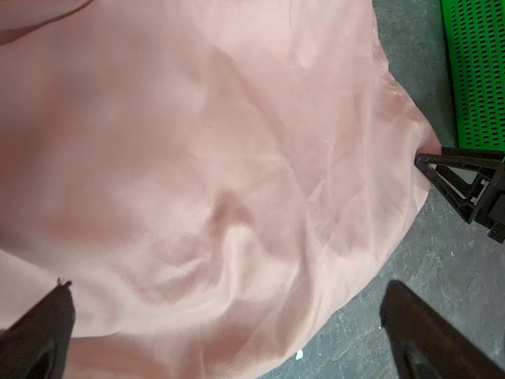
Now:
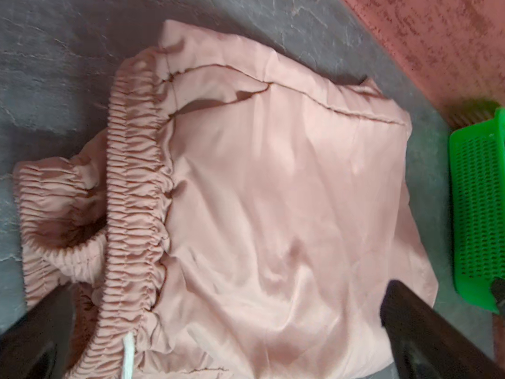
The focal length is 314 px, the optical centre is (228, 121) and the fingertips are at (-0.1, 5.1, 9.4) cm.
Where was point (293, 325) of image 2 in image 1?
[240, 298]
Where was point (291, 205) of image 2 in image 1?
[206, 151]
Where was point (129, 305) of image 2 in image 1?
out of view
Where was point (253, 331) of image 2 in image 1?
[182, 332]
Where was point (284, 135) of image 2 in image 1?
[164, 60]
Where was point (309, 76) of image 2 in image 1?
out of view
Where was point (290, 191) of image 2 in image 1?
[200, 133]
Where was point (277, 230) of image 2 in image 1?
[179, 202]
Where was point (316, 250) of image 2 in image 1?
[254, 194]
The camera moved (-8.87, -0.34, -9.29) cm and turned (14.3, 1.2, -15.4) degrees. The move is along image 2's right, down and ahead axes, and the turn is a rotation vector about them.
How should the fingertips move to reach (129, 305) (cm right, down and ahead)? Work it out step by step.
Match in image 1: out of view, so can't triangulate
Depth by eye ~ 16.4 cm
Right of the camera ~ -5.2 cm
Down from the camera ~ 9.0 cm
From the fingertips = (right, down, depth) - fingertips = (-5.2, 9.0, 16.4) - (-0.1, 5.1, 9.4) = (-5.1, 3.9, 7.0) cm
Between the fingers? no
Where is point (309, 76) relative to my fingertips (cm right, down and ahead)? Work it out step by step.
Match in image 1: out of view, so can't triangulate
Depth by eye ~ 29.6 cm
Right of the camera ~ 7.6 cm
Down from the camera ~ -4.0 cm
From the fingertips = (right, down, depth) - fingertips = (7.6, -4.0, 29.6) - (-0.1, 5.1, 9.4) = (7.7, -9.1, 20.2) cm
Between the fingers? no
